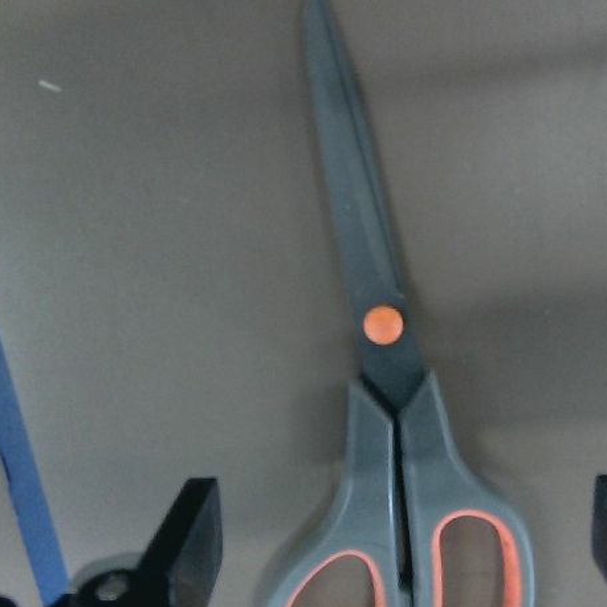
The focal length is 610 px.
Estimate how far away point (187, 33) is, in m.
0.15
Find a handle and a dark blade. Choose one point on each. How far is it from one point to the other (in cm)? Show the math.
Handle: pixel (444, 493), depth ≈ 16.4 cm
Dark blade: pixel (394, 369), depth ≈ 16.1 cm
Difference in the image plane ≈ 3.6 cm
Depth difference = 16.4 - 16.1 = 0.3 cm
Straight-line distance = √(difference in the image plane² + depth difference²) = √(3.6² + 0.3²) = 3.6 cm
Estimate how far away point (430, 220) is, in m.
0.16
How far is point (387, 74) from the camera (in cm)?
15.2
